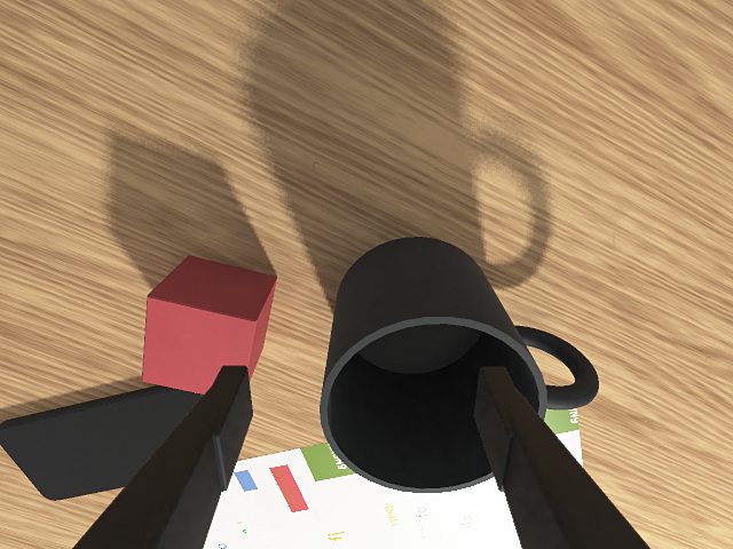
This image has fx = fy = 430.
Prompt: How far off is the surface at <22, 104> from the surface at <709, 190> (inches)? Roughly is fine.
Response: about 13 in

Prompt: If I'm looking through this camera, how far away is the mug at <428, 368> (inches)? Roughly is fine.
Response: about 10 in

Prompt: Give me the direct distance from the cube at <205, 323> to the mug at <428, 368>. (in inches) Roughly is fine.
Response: about 5 in

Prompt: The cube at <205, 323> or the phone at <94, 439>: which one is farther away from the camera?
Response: the phone

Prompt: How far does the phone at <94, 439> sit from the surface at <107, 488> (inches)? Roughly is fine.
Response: about 2 in

